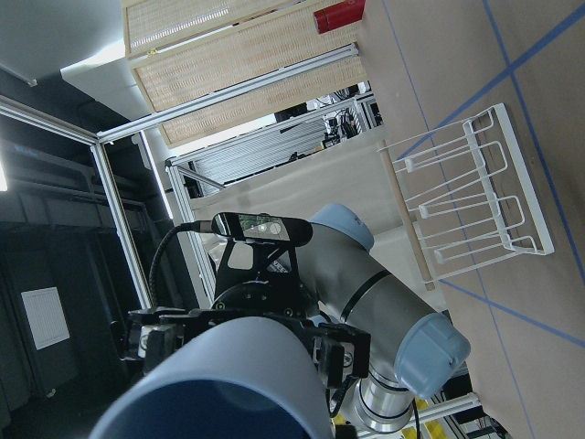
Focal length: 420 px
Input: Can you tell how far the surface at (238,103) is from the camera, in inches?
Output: approx. 69.4in
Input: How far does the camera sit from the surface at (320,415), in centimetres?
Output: approx. 14.2cm
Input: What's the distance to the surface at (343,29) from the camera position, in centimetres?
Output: approx. 144.7cm
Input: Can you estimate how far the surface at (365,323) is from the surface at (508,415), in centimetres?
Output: approx. 92.3cm
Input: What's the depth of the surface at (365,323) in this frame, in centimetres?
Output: approx. 41.4cm
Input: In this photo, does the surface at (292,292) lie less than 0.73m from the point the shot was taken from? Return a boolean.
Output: true
